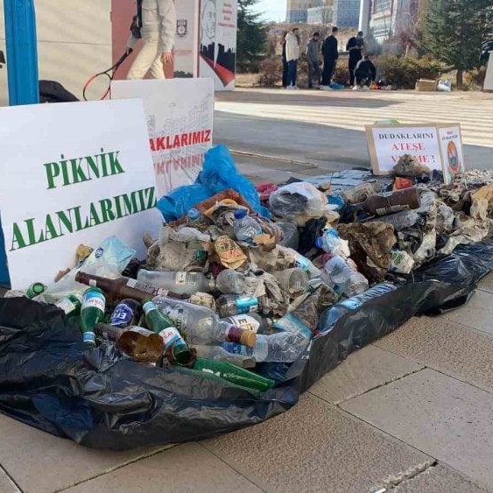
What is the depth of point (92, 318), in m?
2.852
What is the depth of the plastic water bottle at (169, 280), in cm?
321.9
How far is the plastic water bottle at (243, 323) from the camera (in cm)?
283.2
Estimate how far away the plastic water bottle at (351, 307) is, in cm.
295.5
